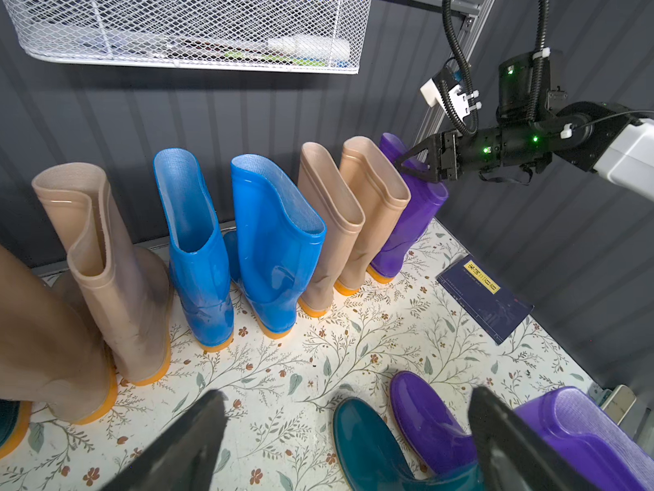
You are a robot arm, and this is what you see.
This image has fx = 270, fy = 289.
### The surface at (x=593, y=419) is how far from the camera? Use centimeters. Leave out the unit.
22.3

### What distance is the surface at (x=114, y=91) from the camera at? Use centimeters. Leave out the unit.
42.2

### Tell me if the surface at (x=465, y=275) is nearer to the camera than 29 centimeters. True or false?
false

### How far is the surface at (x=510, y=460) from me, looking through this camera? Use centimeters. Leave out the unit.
7.0

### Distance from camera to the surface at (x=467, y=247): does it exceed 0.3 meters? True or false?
true

